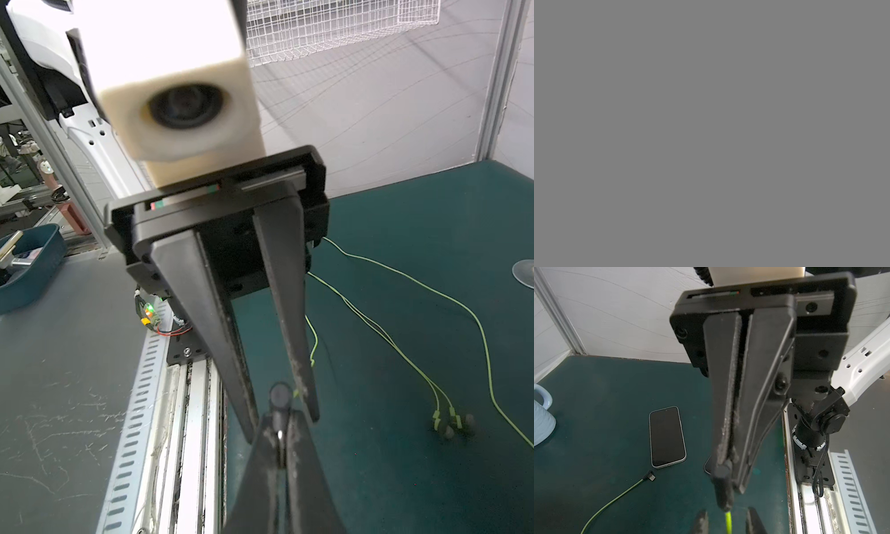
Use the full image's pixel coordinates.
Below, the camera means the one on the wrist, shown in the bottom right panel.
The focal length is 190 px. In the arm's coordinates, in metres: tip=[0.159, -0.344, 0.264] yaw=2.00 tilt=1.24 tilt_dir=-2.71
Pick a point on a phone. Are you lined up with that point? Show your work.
Phone: at (667, 437)
Where the gripper would land if it went straight down: (727, 520)
Error right in the picture ≈ -0.138 m
Error up in the picture ≈ 0.236 m
Picture right, in the arm's axes = (cos(yaw), sin(yaw)) = (cos(2.00), sin(2.00)) = (-0.416, 0.909)
Picture up, in the arm's axes = (-sin(yaw), cos(yaw)) = (-0.909, -0.416)
Move = error right × picture right + error up × picture up = -0.138 × (-0.416, 0.909) + 0.236 × (-0.909, -0.416) = (-0.157, -0.224) m
New position = tip + move = (0.159, -0.344) + (-0.157, -0.224) = (0.002, -0.568) m
Distance to move = √((-0.157)² + (-0.224)²) = 0.274 m
Lined up (within 0.02 m)? 0.274 ≥ 0.02, so no
